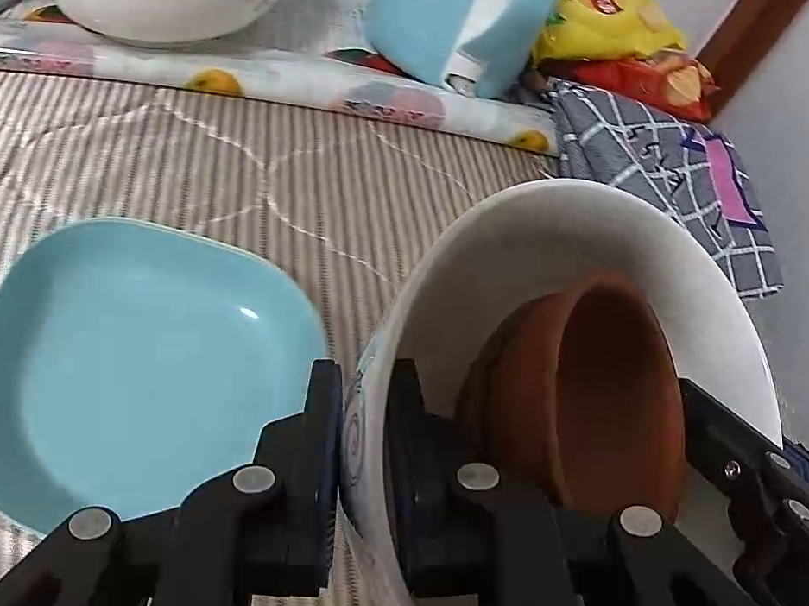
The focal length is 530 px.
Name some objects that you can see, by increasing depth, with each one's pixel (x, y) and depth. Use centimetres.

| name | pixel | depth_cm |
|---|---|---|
| brown bowl | [581, 400] | 12.6 |
| gray checkered cloth | [693, 173] | 42.2 |
| red snack bag | [674, 82] | 42.8 |

